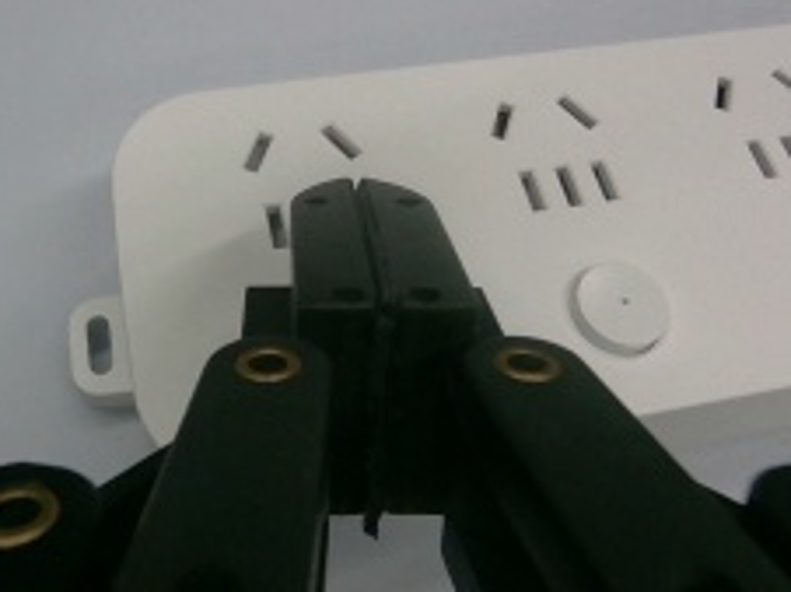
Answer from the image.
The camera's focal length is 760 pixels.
Give an estimate of the distance between the round white button @ (617, 306) and the white power strip @ (740, 204). Roughly is fine. Answer in a sentence.
That's roughly 3 cm.

Could you tell me whether the round white button @ (617, 306) would fit into a gap 3.6 cm wide? Yes or no?
yes

